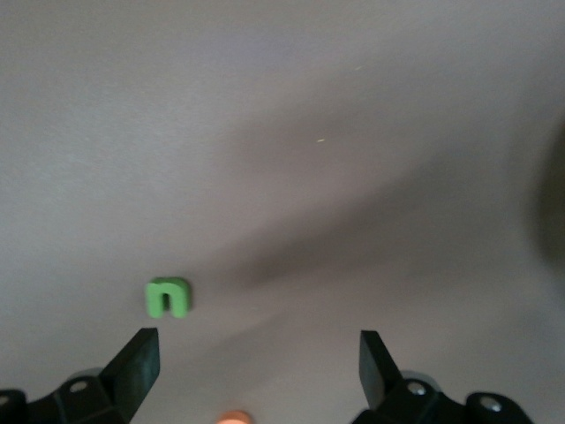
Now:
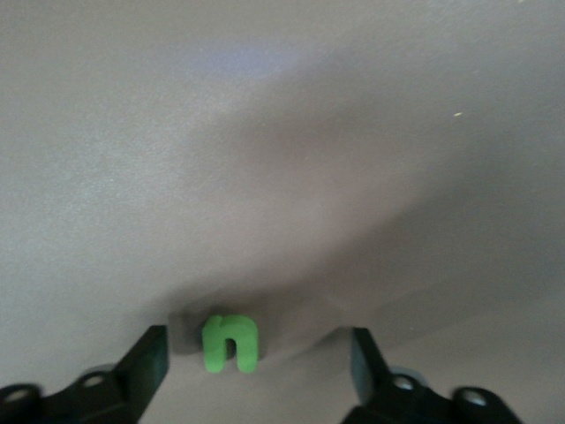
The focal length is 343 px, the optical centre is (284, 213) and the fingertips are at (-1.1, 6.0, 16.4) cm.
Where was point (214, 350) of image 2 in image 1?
[153, 301]
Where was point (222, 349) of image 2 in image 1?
[159, 301]
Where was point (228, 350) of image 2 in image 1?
[164, 301]
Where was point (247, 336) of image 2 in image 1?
[179, 291]
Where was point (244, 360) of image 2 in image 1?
[177, 308]
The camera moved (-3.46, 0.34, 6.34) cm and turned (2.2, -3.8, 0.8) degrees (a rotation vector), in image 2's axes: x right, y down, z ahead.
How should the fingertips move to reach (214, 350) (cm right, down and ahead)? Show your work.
In image 1: (153, 301)
Lens distortion: small
Corrected for the turn = (153, 301) rotated by (-2.2, 3.8, -0.8) degrees = (179, 315)
Disparity in x = 179 - 214 = -35 px
Pixels from centre = 179 - 284 = -105 px
Depth = (focal length * move right - pixels from centre * move ahead) / disparity = (343 * (-3.46) - (-105) * 6.34) / (-35) = (-1186.78 - (-665.7)) / (-35) = -521.08 / (-35) = 14.9 cm
Right of the camera = (x - centre x) * depth / focal length = (214 - 284) * 14.9 / 343 = -3.0 cm
Down from the camera = (y - centre y) * depth / focal length = (350 - 213) * 14.9 / 343 = 6.0 cm
From the fingertips = (right, down, depth) - fingertips = (-3.0, 6.0, 14.9) - (-1.1, 6.0, 16.4) = (-1.9, 0.0, -1.5) cm
Between the fingers? maybe
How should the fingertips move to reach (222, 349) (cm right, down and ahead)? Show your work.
In image 1: (159, 301)
Lens distortion: small
Corrected for the turn = (159, 301) rotated by (-2.2, 3.8, -0.8) degrees = (184, 315)
Disparity in x = 184 - 222 = -38 px
Pixels from centre = 184 - 284 = -100 px
Depth = (focal length * move right - pixels from centre * move ahead) / disparity = (343 * (-3.46) - (-100) * 6.34) / (-38) = (-1186.78 - (-634)) / (-38) = -552.78 / (-38) = 14.5 cm
Right of the camera = (x - centre x) * depth / focal length = (222 - 284) * 14.5 / 343 = -2.6 cm
Down from the camera = (y - centre y) * depth / focal length = (349 - 213) * 14.5 / 343 = 5.7 cm
From the fingertips = (right, down, depth) - fingertips = (-2.6, 5.7, 14.5) - (-1.1, 6.0, 16.4) = (-1.5, -0.3, -1.9) cm
Between the fingers? yes
